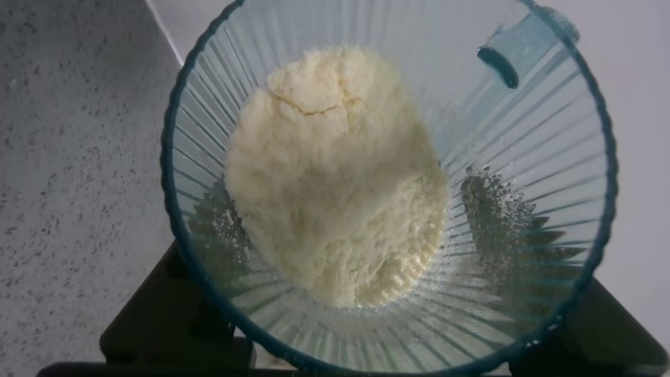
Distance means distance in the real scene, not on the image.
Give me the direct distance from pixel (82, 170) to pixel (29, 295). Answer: Approximately 8.3 cm.
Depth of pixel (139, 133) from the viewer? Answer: Approximately 27.3 cm.
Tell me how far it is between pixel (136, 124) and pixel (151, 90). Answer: Approximately 3.1 cm.
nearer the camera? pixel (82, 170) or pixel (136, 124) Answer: Pixel (82, 170).
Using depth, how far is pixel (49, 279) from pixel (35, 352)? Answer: Approximately 4.9 cm.
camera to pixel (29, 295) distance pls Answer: Approximately 20.9 cm.
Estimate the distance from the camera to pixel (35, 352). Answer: Approximately 22.0 cm.
